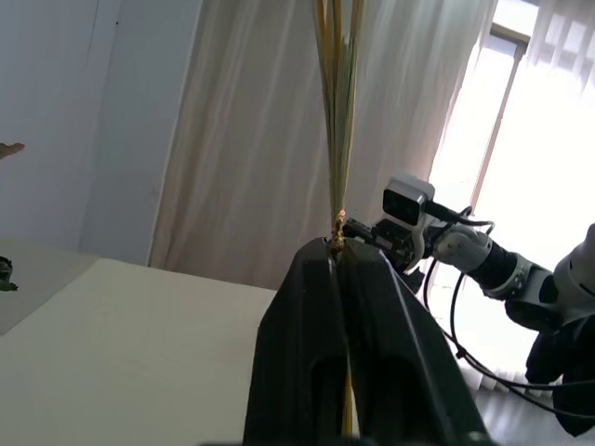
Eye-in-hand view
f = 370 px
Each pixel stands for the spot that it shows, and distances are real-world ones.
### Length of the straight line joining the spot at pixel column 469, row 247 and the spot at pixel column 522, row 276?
About 7.0 cm

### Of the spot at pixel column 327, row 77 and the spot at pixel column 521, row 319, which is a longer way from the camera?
The spot at pixel column 521, row 319

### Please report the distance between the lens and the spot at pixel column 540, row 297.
About 39.7 cm

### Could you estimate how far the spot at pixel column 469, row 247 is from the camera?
About 40.6 cm

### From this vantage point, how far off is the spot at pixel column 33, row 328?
About 42.8 cm

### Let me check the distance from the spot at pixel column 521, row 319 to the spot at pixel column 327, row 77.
About 43.5 cm

